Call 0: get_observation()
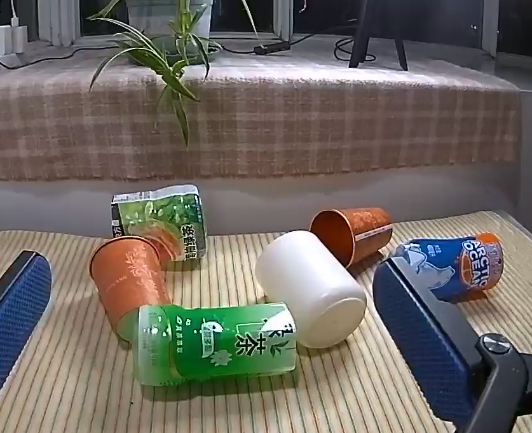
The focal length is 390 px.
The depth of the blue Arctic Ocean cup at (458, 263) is 37.0 cm.
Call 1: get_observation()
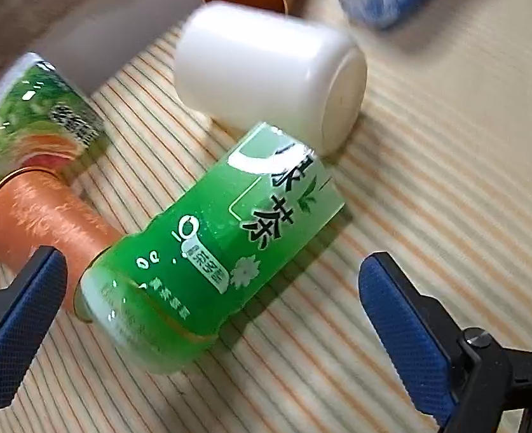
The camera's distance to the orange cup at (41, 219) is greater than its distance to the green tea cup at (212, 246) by 2.8 cm.
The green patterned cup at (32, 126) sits 21.6 cm from the camera.
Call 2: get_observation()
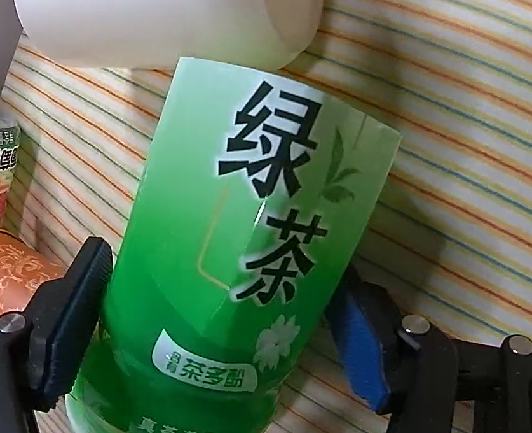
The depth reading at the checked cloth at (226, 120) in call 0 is 47.4 cm.
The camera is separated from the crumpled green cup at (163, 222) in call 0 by 39.4 cm.
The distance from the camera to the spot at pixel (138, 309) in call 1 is 14.5 cm.
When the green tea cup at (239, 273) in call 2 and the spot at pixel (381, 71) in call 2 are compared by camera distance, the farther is the spot at pixel (381, 71) in call 2.
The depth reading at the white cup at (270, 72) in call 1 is 18.4 cm.
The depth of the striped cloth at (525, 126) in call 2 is 10.4 cm.
